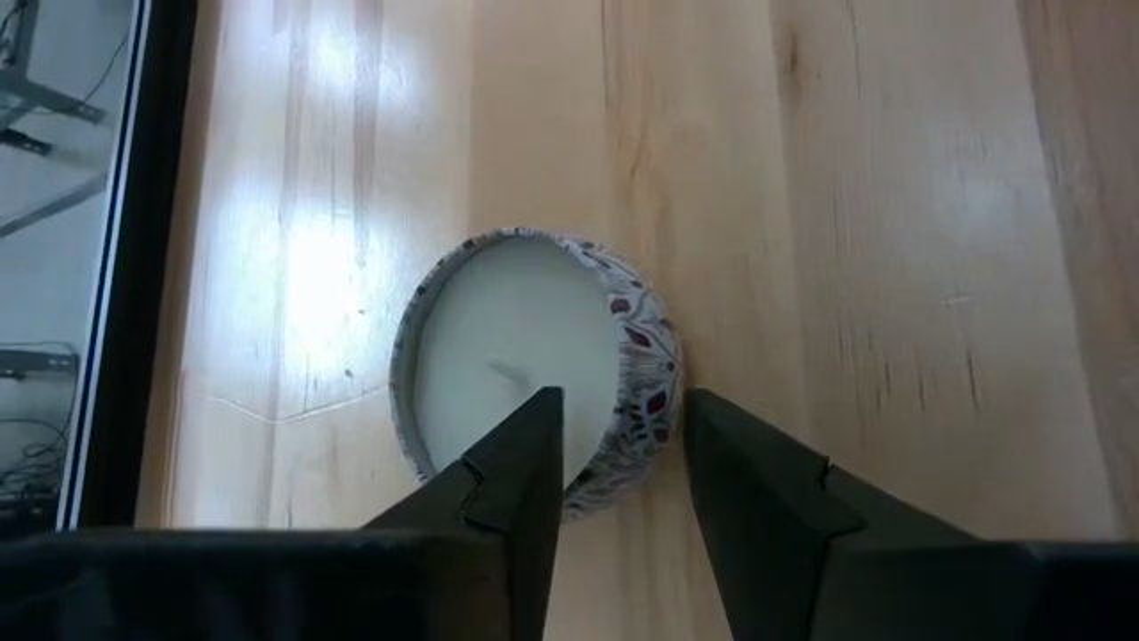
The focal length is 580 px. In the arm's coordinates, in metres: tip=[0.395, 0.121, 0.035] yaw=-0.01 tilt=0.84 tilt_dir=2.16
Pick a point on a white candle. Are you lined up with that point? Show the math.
White candle: pixel (534, 374)
Where the gripper would land if lowered straight down: (626, 425)
Gap right in the image ≈ -0.017 m
Gap up in the image ≈ 0.010 m
Image right, in the arm's axes = (cos(yaw), sin(yaw)) = (cos(-0.01), sin(-0.01)) = (1.000, -0.010)
Image up, in the arm's axes = (-sin(yaw), cos(yaw)) = (0.010, 1.000)
Move = gap right × image right + gap up × image up = -0.017 × (1.000, -0.010) + 0.010 × (0.010, 1.000) = (-0.017, 0.010) m
Target = tip + move = (0.395, 0.121) + (-0.017, 0.010) = (0.378, 0.131) m
Length of the move = √((-0.017)² + 0.010²) = 0.01972 m
Lined up (within 0.02 m)? 0.01972 < 0.02, so yes
